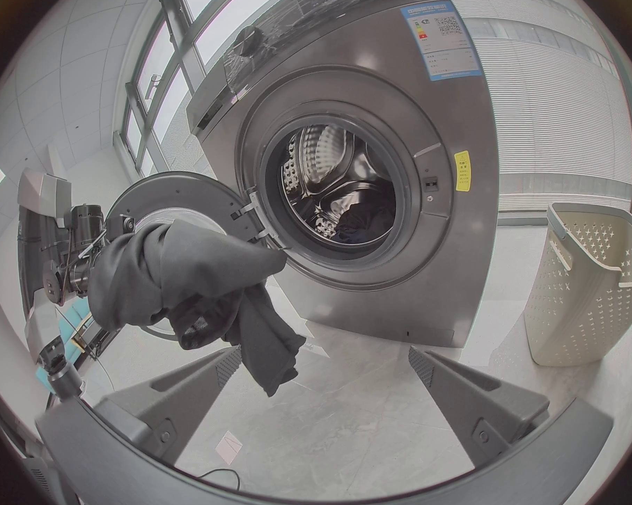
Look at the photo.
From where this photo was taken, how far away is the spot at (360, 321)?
51.5 cm
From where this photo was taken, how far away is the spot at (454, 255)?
25.6 cm
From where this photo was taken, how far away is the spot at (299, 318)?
74.5 cm
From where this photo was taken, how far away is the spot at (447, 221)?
23.6 cm
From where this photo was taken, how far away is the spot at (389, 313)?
42.6 cm
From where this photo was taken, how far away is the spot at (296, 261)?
50.2 cm
